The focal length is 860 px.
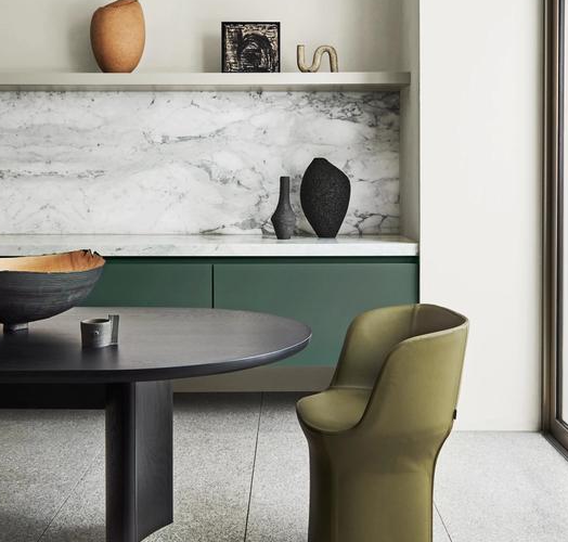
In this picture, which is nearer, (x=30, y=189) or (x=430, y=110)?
(x=430, y=110)

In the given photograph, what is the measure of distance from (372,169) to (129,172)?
4.20 ft

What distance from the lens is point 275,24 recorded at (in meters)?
4.31

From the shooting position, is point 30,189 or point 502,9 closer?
point 502,9

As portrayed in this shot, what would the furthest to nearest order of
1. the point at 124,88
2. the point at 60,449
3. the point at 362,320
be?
the point at 124,88 → the point at 60,449 → the point at 362,320

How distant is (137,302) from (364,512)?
78.8 inches

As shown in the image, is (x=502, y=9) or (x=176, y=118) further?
(x=176, y=118)

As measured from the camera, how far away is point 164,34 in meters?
4.47

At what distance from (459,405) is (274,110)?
179 centimetres

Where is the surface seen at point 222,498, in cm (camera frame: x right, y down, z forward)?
(-21, 77, 291)

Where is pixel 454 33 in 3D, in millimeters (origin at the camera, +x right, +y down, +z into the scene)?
(747, -1042, 3793)

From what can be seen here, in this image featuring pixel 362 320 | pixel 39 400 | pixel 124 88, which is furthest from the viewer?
pixel 124 88

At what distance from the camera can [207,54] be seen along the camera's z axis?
447 centimetres

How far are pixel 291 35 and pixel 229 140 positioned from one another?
629 mm

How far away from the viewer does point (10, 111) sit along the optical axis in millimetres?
4471

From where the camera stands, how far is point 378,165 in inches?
179

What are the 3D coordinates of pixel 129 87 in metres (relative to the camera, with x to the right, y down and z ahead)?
(-0.78, -0.93, 4.32)

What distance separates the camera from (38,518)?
268 centimetres

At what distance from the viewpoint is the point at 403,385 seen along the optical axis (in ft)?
6.95

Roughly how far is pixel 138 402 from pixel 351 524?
0.66 metres

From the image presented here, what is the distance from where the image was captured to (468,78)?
379 centimetres

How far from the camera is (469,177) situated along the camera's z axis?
12.5 feet

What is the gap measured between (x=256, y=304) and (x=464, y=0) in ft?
5.32
